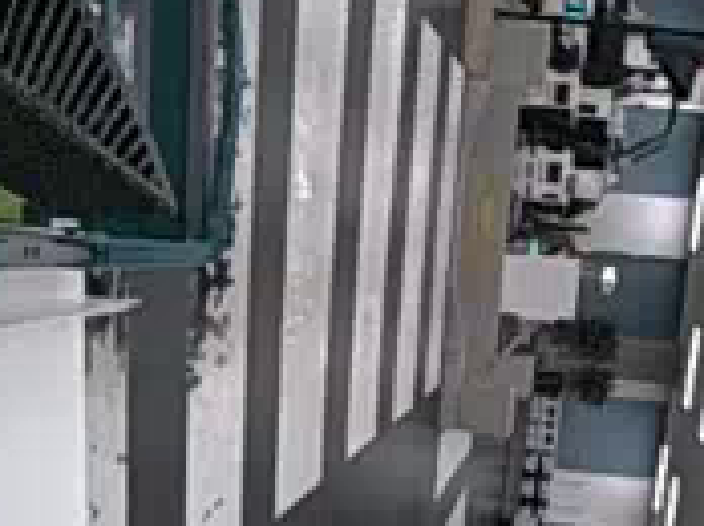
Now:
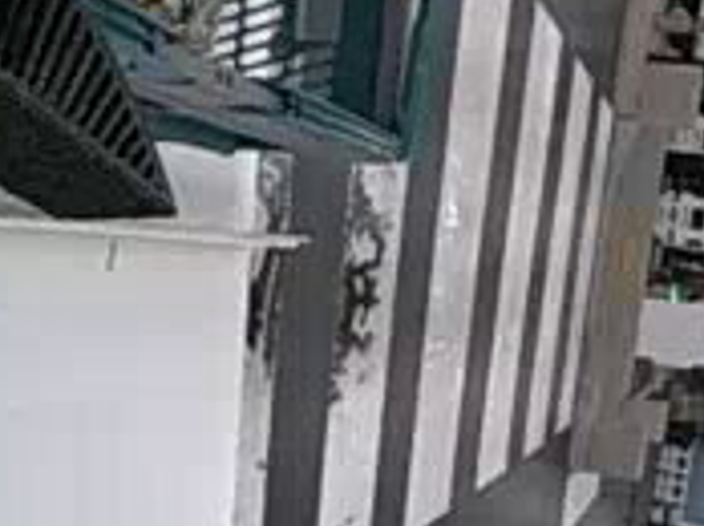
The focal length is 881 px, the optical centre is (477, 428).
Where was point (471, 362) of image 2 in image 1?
[333, 334]
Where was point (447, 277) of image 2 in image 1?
[302, 251]
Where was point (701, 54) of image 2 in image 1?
[549, 10]
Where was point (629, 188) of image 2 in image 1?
[483, 148]
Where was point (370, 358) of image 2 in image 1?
[227, 340]
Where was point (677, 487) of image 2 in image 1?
[549, 435]
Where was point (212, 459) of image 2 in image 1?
[60, 516]
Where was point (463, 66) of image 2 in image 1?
[305, 35]
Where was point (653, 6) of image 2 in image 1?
out of view
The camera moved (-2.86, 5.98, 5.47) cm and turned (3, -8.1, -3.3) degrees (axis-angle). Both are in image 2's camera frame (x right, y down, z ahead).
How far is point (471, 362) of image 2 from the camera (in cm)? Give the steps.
Same point in image 1: (333, 334)
Lens distortion: small
With the camera's turn undone = (333, 334) rotated by (-3, 8.1, 3.3) degrees = (463, 377)
Parallax in y = 377 - 362 = 15 px
Pixels from centre = 377 - 428 = -51 px
Depth = (focal length × move down - pixels from centre × move ahead) / parallax = (881 × 5.98 - (-51) × 5.47) / 15 = (5268.38 - (-278.97)) / 15 = 5547.35 / 15 = 369.8 cm
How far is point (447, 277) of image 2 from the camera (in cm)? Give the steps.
Same point in image 1: (302, 251)
Lens distortion: small
With the camera's turn undone = (302, 251) rotated by (-3, 8.1, 3.3) degrees = (439, 295)
Parallax in y = 295 - 277 = 18 px
Pixels from centre = 295 - 428 = -133 px
Depth = (focal length × move down - pixels from centre × move ahead) / parallax = (881 × 5.98 - (-133) × 5.47) / 18 = (5268.38 - (-727.51)) / 18 = 5995.89 / 18 = 333.1 cm
